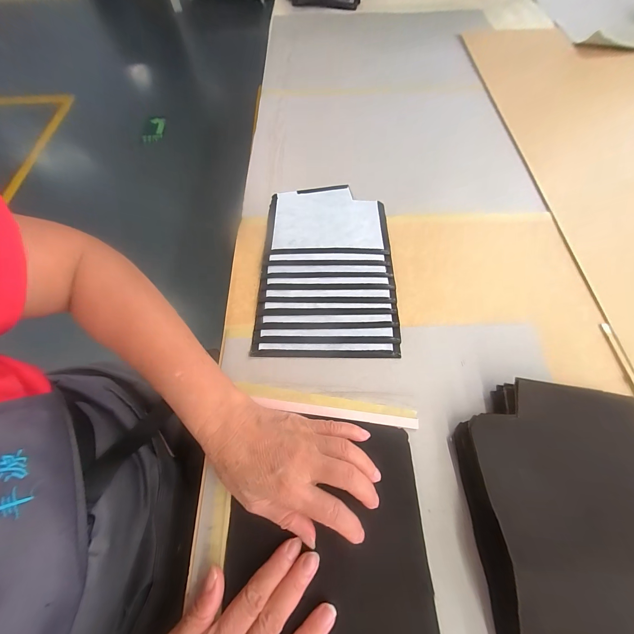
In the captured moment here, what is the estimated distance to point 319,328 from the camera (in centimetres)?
33.8

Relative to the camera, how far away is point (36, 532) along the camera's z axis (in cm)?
17.5

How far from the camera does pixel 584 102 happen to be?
1.754 feet

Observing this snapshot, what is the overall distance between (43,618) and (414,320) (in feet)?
1.240

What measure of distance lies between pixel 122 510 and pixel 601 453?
0.449 meters

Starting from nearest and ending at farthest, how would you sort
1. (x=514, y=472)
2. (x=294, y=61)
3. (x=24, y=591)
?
(x=24, y=591) < (x=514, y=472) < (x=294, y=61)

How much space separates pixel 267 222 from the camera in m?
0.419

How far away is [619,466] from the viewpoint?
0.246m

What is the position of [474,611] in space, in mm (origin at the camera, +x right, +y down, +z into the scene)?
(128, 239, 228)

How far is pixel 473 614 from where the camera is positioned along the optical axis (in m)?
0.227

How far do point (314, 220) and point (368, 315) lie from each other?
16.8cm

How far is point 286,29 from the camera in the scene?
0.699 metres

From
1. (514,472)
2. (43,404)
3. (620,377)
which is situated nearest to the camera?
(43,404)

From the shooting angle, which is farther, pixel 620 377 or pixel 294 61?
pixel 294 61

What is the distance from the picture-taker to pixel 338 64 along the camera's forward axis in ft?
2.381

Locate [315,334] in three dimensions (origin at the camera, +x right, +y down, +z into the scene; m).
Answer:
(-0.001, 0.021, 0.336)

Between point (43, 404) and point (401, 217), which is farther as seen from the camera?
point (401, 217)

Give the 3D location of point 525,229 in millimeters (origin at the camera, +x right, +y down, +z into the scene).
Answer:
(295, -124, 397)

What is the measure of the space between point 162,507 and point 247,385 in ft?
0.567

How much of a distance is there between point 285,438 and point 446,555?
17.2 cm

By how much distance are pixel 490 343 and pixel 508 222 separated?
0.643ft

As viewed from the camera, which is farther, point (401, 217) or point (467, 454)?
point (401, 217)

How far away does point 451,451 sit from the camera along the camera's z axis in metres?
0.278
